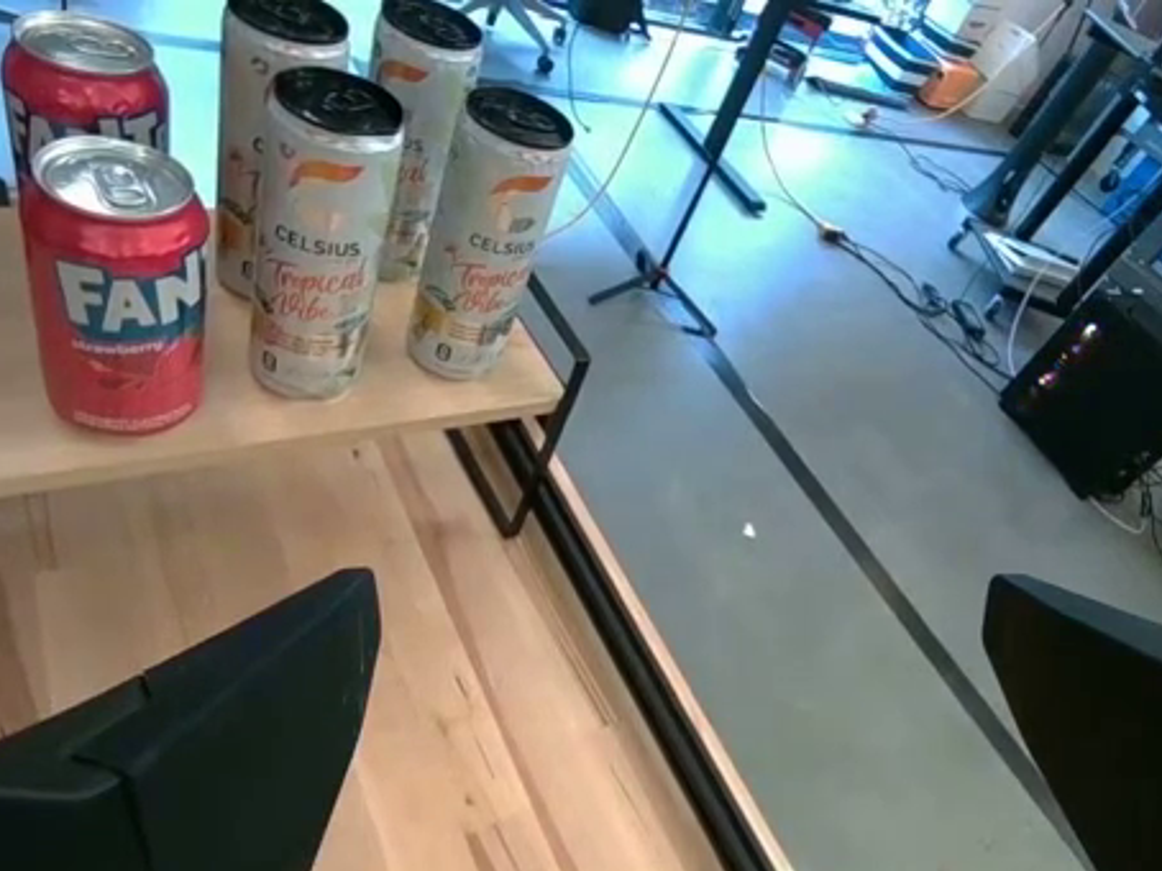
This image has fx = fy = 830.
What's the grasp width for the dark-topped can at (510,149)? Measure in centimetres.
5 cm
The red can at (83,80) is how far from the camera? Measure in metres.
0.36 m
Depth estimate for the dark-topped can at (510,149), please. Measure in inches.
15 in
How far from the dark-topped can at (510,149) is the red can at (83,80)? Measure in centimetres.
19 cm
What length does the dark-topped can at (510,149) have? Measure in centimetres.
16 cm
